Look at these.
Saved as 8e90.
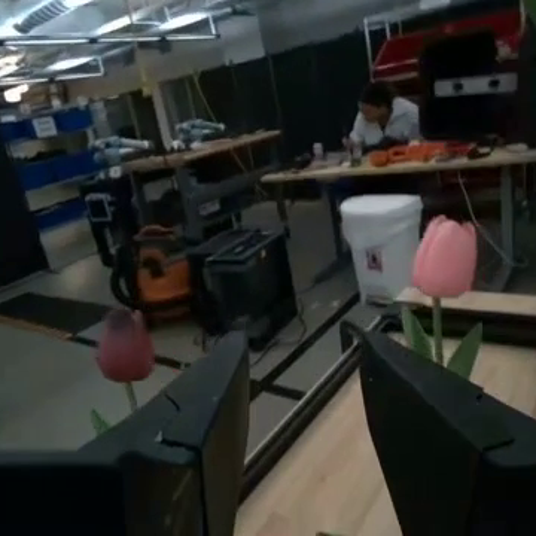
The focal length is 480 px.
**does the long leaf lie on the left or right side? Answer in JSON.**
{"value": "right"}

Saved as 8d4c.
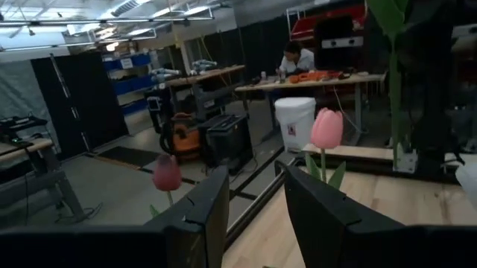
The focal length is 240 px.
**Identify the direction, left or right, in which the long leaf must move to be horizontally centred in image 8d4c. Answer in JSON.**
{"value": "left"}

